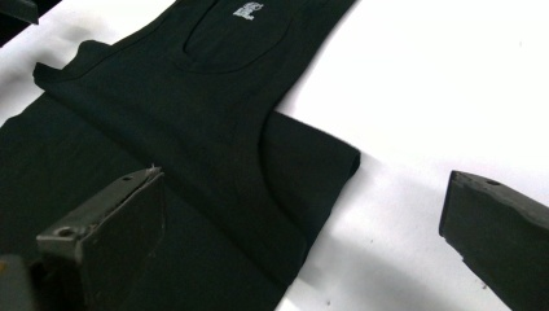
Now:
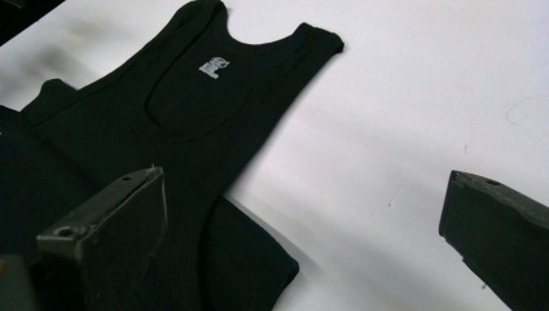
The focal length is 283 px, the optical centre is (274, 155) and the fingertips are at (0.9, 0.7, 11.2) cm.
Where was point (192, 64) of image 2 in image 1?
[225, 10]
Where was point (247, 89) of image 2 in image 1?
[285, 23]
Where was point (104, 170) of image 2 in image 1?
[152, 102]
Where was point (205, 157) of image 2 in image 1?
[251, 81]
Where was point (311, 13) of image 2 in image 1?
out of view
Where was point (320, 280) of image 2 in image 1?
[382, 172]
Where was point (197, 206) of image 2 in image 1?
[250, 120]
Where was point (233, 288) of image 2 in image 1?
[296, 182]
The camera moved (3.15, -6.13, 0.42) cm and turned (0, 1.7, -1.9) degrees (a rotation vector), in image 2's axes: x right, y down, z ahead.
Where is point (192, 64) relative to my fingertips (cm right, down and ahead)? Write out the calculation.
In image 1: (225, 10)
Lens distortion: small
Corrected for the turn = (225, 10) rotated by (0, -1.7, 1.9) degrees = (221, 8)
Disparity in y = 8 - 64 = -56 px
Pixels from centre = 8 - 155 = -147 px
Depth = (focal length * move down - pixels from centre * move ahead) / disparity = (283 * (-6.13) - (-147) * 0.42) / (-56) = (-1734.79 - (-61.74)) / (-56) = -1673.05 / (-56) = 29.9 cm
Right of the camera = (x - centre x) * depth / focal length = (192 - 274) * 29.9 / 283 = -8.7 cm
Down from the camera = (y - centre y) * depth / focal length = (64 - 155) * 29.9 / 283 = -9.6 cm
From the fingertips = (right, down, depth) - fingertips = (-8.7, -9.6, 29.9) - (0.9, 0.7, 11.2) = (-9.6, -10.3, 18.7) cm
Between the fingers? no
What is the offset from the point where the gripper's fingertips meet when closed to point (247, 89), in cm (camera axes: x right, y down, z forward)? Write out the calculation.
In image 1: (285, 23)
Lens distortion: small
Corrected for the turn = (285, 23) rotated by (0, -1.7, 1.9) degrees = (281, 23)
Disparity in y = 23 - 89 = -66 px
Pixels from centre = 23 - 155 = -132 px
Depth = (focal length * move down - pixels from centre * move ahead) / disparity = (283 * (-6.13) - (-132) * 0.42) / (-66) = (-1734.79 - (-55.44)) / (-66) = -1679.35 / (-66) = 25.4 cm
Right of the camera = (x - centre x) * depth / focal length = (247 - 274) * 25.4 / 283 = -2.4 cm
Down from the camera = (y - centre y) * depth / focal length = (89 - 155) * 25.4 / 283 = -5.9 cm
From the fingertips = (right, down, depth) - fingertips = (-2.4, -5.9, 25.4) - (0.9, 0.7, 11.2) = (-3.3, -6.6, 14.2) cm
Between the fingers? no
